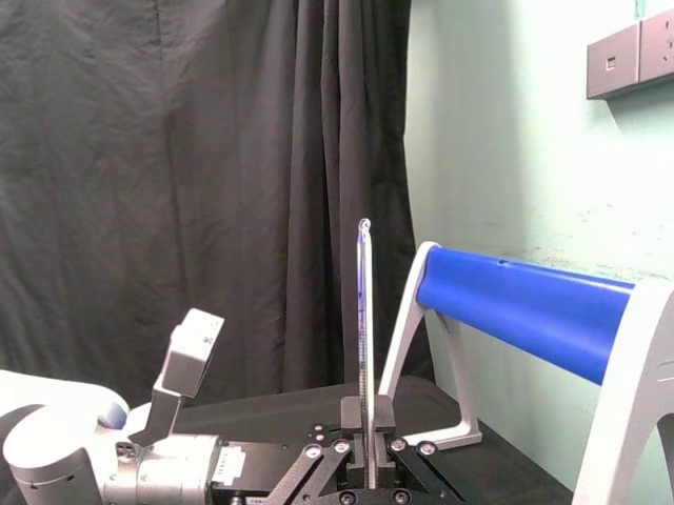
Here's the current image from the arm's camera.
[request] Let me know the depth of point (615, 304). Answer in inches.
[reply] approximately 10.4 in
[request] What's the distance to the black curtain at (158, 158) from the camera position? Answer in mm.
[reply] approximately 1155 mm
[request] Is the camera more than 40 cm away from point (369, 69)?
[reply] yes
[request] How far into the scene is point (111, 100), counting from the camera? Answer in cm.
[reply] approximately 114.6 cm
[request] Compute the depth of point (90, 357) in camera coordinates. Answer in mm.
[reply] approximately 1235 mm
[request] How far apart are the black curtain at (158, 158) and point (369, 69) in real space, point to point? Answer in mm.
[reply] approximately 631 mm
